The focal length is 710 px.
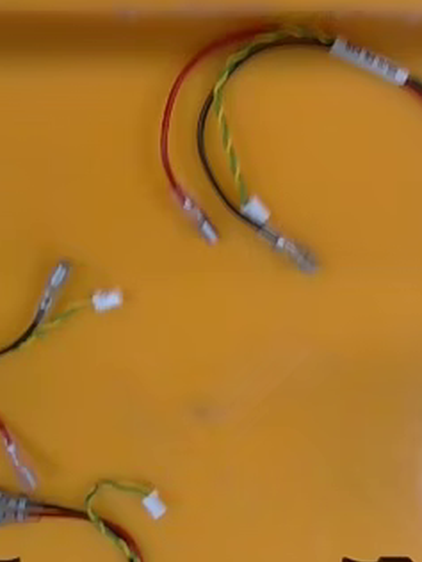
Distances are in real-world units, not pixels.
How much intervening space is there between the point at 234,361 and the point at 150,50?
0.104 metres

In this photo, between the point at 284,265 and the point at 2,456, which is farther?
the point at 2,456

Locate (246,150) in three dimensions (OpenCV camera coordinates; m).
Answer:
(0.011, -0.040, 0.211)

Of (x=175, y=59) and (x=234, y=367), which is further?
(x=234, y=367)

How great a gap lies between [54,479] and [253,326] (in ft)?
0.297

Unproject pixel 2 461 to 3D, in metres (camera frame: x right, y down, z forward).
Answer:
(-0.073, 0.063, 0.247)

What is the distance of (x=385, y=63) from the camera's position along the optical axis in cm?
20.2

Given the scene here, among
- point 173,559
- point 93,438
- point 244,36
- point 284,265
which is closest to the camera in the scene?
point 244,36

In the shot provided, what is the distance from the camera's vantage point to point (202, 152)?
20.9cm

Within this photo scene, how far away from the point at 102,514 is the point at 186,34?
0.169 meters

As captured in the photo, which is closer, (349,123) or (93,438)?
(349,123)

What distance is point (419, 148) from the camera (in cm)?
21.4

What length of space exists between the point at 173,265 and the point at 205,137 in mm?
42

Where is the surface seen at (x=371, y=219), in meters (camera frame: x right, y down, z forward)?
(0.050, -0.019, 0.221)

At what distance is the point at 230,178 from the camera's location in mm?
213

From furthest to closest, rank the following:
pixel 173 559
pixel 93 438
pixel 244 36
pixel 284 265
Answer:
pixel 173 559 → pixel 93 438 → pixel 284 265 → pixel 244 36

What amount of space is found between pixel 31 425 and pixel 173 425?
0.160ft

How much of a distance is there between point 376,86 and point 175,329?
0.323 feet

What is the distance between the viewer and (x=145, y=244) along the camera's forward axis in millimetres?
220

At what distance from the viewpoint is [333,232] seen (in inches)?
8.75

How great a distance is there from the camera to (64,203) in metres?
0.214

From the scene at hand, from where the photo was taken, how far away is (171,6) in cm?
13.6

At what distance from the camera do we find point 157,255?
0.222 metres
